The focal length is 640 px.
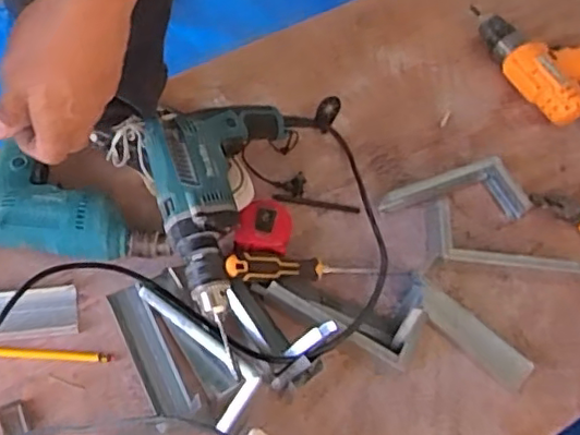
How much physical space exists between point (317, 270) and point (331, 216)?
0.089 meters

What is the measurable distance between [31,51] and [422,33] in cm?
68.5

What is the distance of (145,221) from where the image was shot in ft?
2.449

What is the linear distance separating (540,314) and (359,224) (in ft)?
0.706

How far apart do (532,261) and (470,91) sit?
0.825 ft

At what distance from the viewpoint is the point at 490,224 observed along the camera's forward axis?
0.817m

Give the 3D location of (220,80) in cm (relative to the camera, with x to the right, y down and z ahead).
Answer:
(-9.6, -18.8, 85.7)

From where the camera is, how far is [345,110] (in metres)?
0.859

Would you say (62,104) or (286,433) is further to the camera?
(286,433)

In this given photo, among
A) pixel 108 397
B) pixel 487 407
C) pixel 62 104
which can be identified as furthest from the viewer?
pixel 487 407

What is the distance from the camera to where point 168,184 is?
0.660 m

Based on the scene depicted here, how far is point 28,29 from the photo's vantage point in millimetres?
379

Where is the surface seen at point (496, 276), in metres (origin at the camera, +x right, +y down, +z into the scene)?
(0.226, 0.064, 0.772)

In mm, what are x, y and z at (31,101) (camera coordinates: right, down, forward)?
(-170, -76, 395)

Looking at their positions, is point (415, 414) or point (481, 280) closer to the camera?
point (415, 414)

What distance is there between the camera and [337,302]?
0.727 metres

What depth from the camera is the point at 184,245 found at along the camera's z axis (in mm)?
641

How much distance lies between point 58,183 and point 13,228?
81 mm

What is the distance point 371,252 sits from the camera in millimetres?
774

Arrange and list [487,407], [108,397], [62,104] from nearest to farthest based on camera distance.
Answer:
[62,104] < [108,397] < [487,407]

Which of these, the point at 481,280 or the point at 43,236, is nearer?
the point at 43,236

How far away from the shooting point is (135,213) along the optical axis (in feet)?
2.442

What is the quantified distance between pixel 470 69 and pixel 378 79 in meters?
0.123
